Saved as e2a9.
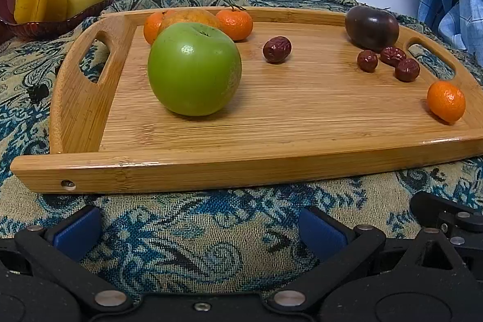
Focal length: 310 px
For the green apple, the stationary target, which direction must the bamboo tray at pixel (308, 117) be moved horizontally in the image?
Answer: left
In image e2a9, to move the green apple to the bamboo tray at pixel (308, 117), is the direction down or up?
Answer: down
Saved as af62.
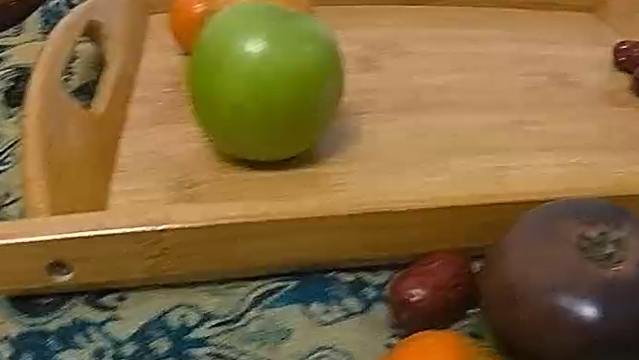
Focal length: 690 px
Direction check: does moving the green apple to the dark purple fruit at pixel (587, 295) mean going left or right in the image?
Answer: right
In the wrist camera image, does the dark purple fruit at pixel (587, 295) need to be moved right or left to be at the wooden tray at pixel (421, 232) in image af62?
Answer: left
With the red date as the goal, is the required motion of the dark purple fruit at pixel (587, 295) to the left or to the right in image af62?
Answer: left
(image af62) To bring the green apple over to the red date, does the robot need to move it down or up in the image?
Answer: down
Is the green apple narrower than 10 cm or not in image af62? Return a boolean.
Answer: true
